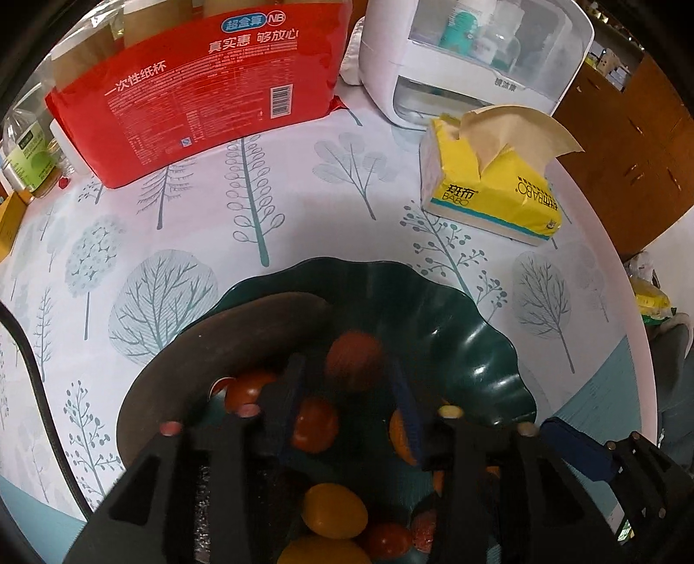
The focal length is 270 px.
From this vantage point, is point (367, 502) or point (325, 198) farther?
point (325, 198)

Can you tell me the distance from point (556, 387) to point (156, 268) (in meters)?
0.345

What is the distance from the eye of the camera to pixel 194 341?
110 millimetres

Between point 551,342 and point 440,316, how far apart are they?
13.2 cm

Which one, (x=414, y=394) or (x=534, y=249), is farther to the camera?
(x=534, y=249)

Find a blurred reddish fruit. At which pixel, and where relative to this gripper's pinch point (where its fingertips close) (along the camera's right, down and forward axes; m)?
(354, 360), offset (0.005, -0.001, 0.001)

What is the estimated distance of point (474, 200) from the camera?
0.188 metres

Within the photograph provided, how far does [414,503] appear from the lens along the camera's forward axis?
12.3cm

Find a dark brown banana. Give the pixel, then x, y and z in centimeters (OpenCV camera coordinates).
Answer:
(216,342), at (-6.0, 2.3, 11.3)

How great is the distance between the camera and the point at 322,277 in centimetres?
15.3

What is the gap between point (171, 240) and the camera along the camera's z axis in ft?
0.581

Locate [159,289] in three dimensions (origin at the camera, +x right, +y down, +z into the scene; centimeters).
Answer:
(-13.6, -0.3, 16.1)

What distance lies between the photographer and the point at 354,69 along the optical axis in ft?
0.956

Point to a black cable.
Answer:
[34, 377]

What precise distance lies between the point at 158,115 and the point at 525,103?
0.382 metres

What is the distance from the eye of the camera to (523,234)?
0.208 m

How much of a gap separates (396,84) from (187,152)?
0.728 ft

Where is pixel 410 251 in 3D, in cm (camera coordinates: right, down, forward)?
(4.9, -3.2, 19.8)

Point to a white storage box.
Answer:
(477, 57)

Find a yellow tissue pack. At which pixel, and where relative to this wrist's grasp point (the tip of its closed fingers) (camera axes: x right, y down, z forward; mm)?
(490, 182), offset (114, -122, 43)

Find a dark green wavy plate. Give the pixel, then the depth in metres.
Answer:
(469, 329), 0.154 metres

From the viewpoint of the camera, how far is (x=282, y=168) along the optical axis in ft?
0.712
